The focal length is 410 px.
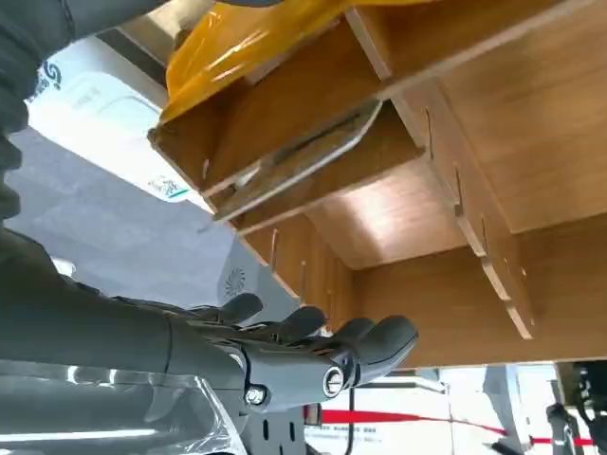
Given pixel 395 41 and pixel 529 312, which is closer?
pixel 395 41

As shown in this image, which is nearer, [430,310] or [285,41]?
[285,41]

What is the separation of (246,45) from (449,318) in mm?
157

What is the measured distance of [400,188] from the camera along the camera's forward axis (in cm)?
20.4

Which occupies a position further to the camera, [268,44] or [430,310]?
[430,310]

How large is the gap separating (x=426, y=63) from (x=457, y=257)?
0.130 m

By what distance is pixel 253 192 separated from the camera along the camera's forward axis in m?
0.131

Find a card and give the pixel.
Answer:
[298,161]

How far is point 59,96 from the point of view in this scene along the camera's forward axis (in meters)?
0.201

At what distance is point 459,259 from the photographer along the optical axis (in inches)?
8.50

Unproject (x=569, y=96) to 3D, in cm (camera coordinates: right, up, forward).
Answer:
(9.6, 4.7, 14.9)

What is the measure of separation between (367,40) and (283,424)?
121.1cm

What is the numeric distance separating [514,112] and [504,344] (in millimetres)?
100

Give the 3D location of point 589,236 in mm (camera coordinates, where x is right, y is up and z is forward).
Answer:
(123, -4, 178)

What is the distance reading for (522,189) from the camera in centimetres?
18.1

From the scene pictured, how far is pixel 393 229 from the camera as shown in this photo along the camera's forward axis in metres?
0.225

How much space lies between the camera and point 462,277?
21.1 cm

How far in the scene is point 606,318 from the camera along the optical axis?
0.533 ft
